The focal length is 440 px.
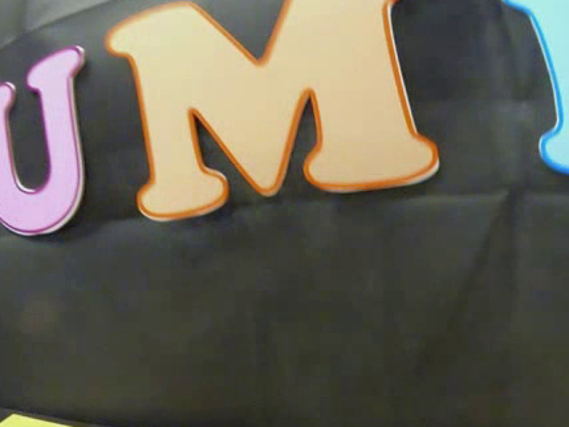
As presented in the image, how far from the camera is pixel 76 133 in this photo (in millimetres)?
543

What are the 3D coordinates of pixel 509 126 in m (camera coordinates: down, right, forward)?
(-0.120, 0.235, 0.422)

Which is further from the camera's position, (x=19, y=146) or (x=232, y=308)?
(x=19, y=146)

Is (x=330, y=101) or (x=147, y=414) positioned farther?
(x=147, y=414)

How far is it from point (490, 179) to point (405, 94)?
13.3 centimetres

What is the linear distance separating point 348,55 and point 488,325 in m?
0.366

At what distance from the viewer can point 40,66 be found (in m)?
0.557

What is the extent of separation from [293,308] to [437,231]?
186 millimetres

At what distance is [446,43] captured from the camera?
435 millimetres

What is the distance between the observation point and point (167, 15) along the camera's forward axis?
0.496 meters

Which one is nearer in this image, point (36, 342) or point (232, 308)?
point (232, 308)

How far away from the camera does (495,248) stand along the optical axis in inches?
16.83

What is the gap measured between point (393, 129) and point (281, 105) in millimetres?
121

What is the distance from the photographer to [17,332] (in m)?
0.586

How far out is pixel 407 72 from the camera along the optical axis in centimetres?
44.5

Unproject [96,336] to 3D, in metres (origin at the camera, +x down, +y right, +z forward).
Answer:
(0.180, -0.265, 0.550)

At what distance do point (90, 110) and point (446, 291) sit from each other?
505 mm

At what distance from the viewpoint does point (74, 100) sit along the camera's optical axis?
541 millimetres

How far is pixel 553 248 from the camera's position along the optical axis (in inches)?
16.15

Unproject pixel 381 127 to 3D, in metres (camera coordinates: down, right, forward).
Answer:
(-0.107, 0.100, 0.451)
